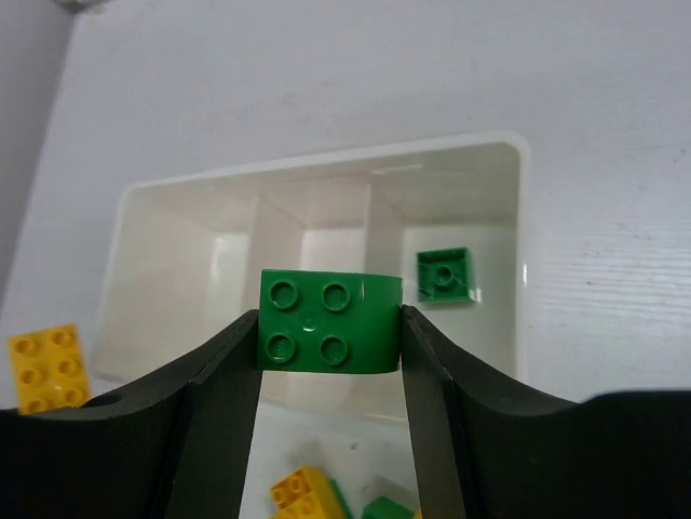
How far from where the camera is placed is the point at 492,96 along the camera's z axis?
11.70 inches

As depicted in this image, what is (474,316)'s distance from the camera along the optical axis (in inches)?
10.64

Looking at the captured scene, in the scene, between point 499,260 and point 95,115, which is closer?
point 499,260

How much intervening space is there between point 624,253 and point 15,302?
65.8cm

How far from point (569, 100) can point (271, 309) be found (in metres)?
0.248

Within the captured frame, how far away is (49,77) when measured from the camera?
2.051 feet

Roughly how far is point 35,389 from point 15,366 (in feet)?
0.053

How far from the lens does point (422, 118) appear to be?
31.9cm

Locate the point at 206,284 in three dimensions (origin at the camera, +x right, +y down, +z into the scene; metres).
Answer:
(-0.125, 0.020, 0.379)

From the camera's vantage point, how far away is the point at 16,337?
224 millimetres

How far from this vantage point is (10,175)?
0.608 metres

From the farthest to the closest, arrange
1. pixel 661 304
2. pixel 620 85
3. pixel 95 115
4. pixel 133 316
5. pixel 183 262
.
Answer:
pixel 95 115, pixel 183 262, pixel 133 316, pixel 620 85, pixel 661 304

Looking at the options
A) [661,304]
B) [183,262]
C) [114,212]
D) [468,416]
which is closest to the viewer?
[468,416]

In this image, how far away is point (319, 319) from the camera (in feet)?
0.430

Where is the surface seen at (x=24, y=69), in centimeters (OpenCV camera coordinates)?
(-47.4, -28.3, 61.9)

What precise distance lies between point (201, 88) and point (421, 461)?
455 mm

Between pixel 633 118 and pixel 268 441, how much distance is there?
1.082 ft

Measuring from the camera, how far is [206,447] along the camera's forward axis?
82 millimetres

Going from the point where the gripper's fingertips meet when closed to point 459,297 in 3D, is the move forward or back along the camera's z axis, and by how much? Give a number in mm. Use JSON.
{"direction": "forward", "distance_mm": 115}

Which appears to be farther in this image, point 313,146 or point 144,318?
point 313,146

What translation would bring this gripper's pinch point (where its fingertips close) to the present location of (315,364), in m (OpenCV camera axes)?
(-0.004, 0.012, -0.019)

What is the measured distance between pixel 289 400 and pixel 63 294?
0.342m

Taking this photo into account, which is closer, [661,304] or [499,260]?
[661,304]

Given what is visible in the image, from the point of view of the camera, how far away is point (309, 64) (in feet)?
1.263

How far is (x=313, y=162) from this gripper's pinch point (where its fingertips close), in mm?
118

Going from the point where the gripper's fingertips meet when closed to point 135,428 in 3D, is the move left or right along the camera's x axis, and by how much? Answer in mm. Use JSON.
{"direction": "left", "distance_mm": 23}

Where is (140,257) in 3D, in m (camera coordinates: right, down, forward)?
(-0.160, -0.004, 0.329)
